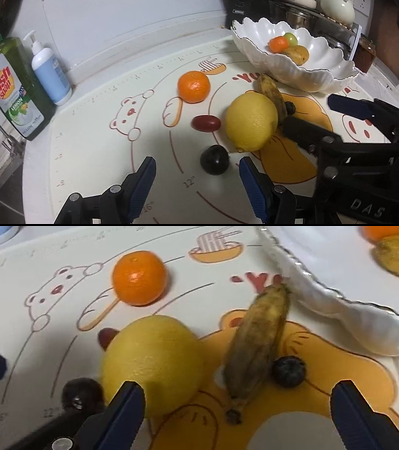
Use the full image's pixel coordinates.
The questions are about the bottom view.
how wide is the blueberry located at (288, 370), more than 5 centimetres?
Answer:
nope
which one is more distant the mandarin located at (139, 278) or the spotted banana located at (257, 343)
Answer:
The mandarin is farther.
